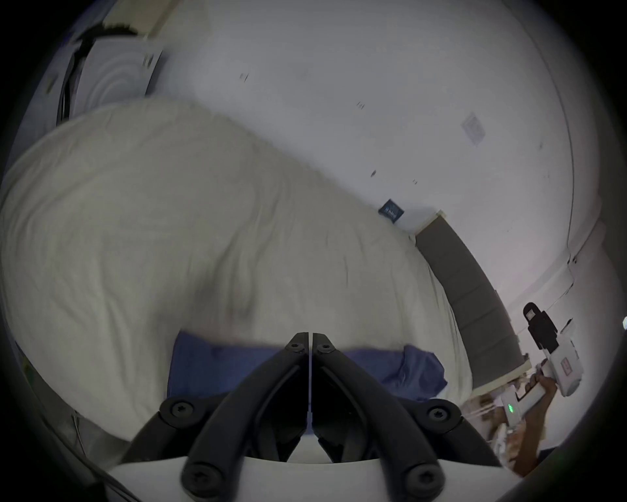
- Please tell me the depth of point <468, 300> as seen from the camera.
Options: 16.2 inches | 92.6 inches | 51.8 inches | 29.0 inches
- 29.0 inches
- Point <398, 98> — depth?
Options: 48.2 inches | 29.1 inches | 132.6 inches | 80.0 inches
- 29.1 inches
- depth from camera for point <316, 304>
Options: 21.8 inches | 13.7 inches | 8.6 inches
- 13.7 inches
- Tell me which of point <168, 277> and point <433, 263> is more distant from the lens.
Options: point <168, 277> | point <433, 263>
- point <433, 263>
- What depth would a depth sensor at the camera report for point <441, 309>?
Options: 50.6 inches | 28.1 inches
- 28.1 inches
